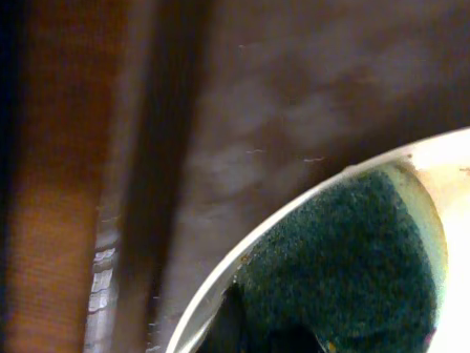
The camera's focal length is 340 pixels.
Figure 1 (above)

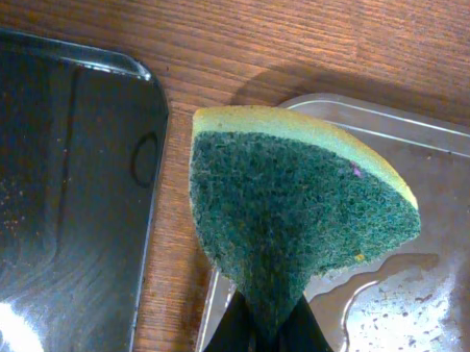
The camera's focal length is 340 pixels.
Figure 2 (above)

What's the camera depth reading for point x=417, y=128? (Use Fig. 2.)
7.5 inches.
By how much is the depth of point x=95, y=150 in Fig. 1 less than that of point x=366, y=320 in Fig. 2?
4.4 inches.
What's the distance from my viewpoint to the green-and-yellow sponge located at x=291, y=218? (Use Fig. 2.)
3.0 inches.
